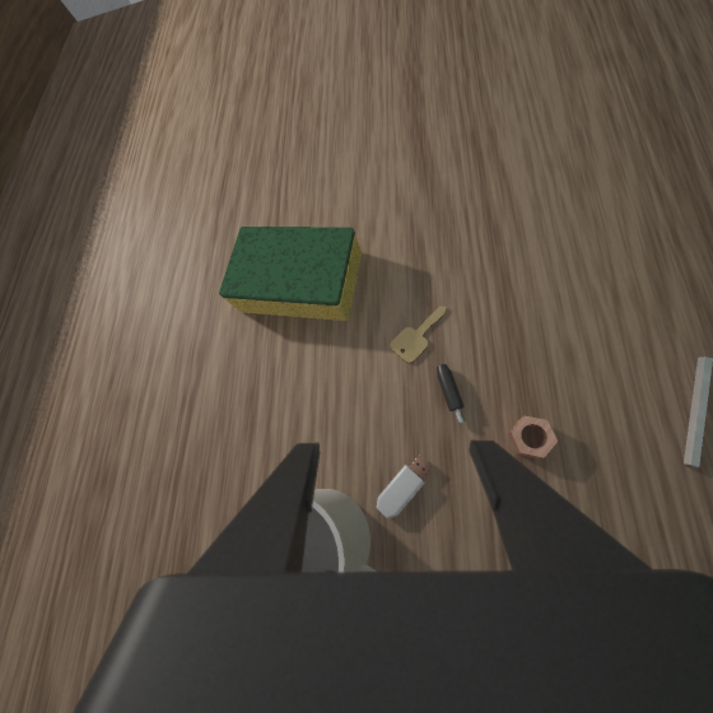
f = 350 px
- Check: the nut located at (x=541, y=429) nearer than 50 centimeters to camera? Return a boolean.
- true
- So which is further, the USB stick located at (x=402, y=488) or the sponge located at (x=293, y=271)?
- the sponge
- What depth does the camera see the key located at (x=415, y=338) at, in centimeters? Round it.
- 29 centimeters
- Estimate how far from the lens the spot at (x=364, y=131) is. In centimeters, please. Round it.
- 39 centimeters
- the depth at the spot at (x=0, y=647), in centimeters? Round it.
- 29 centimeters
